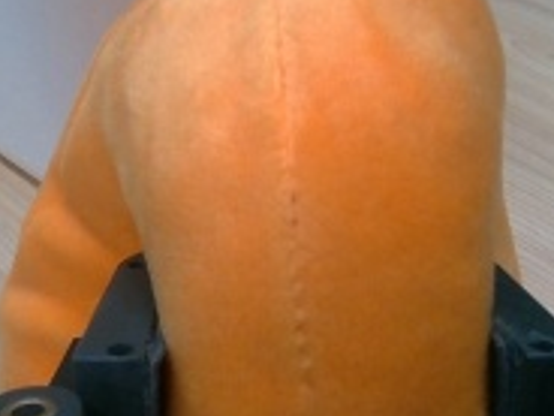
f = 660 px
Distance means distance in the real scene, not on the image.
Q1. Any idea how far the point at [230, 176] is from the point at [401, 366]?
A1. About 2.7 cm

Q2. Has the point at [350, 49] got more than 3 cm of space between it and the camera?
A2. Yes

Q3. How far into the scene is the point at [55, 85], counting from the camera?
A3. About 18.8 cm

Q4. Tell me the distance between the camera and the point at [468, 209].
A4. About 7.3 cm

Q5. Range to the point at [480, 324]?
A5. About 7.5 cm

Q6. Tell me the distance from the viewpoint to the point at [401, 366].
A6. About 7.0 cm

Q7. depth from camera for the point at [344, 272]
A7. About 6.9 cm

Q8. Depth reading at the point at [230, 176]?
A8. About 7.0 cm

